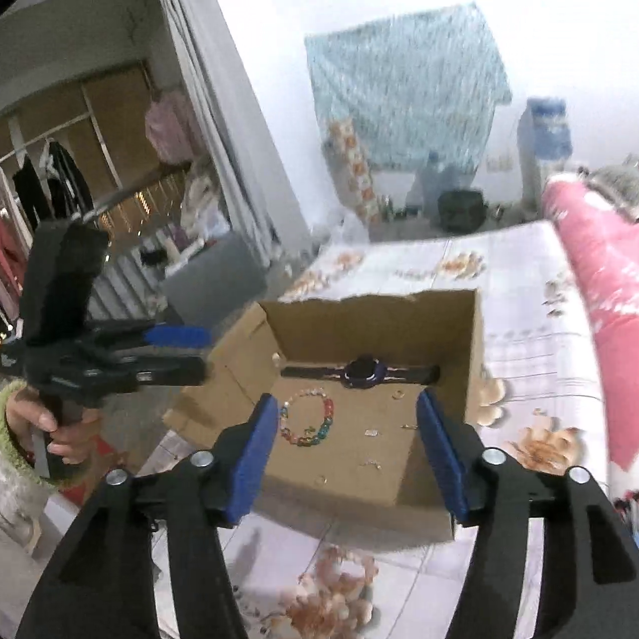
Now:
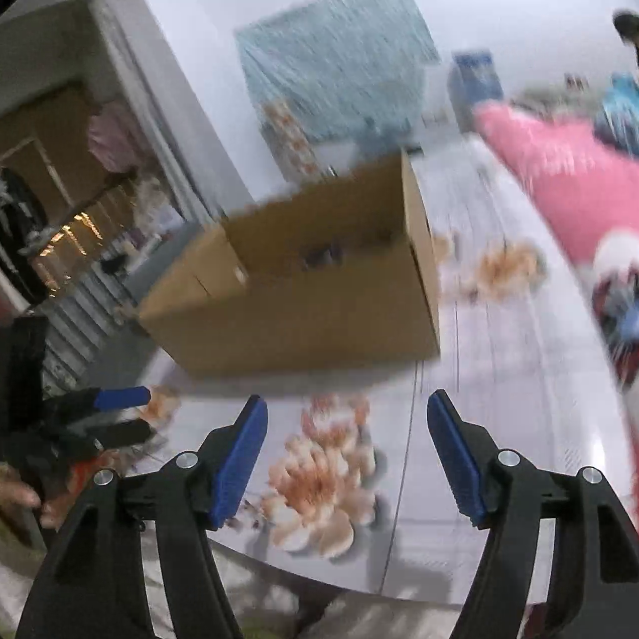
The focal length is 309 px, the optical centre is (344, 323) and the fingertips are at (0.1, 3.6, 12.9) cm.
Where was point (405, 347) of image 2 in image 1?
[424, 525]
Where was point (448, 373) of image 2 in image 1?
[455, 559]
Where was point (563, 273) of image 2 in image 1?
[598, 471]
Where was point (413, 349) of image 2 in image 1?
[430, 530]
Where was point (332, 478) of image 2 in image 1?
[333, 617]
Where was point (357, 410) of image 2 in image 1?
[367, 571]
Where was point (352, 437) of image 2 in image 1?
[357, 591]
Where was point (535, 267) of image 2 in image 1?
[576, 460]
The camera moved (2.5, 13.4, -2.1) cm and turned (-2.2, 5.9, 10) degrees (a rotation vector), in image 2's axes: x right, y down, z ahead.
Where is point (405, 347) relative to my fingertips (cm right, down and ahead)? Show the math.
Match in image 1: (424, 525)
Lens distortion: too large to triangulate
Depth ≈ 24.2 cm
Right of the camera = (x - centre x) · depth / focal length = (405 - 344) · 24.2 / 309 = 4.8 cm
Down from the camera = (y - centre y) · depth / focal length = (347 - 323) · 24.2 / 309 = 1.9 cm
Offset = (right, down, depth) - fingertips = (4.8, 1.9, 24.2) - (0.1, 3.6, 12.9) = (4.7, -1.7, 11.3) cm
Between the fingers? no
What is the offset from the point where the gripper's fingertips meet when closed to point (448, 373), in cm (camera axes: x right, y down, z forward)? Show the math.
Match in image 1: (455, 559)
Lens distortion: too large to triangulate
Depth ≈ 23.1 cm
Right of the camera ≈ 8.2 cm
Down from the camera ≈ 3.9 cm
Offset = (right, down, depth) - fingertips = (8.2, 3.9, 23.1) - (0.1, 3.6, 12.9) = (8.1, 0.3, 10.2) cm
Between the fingers? no
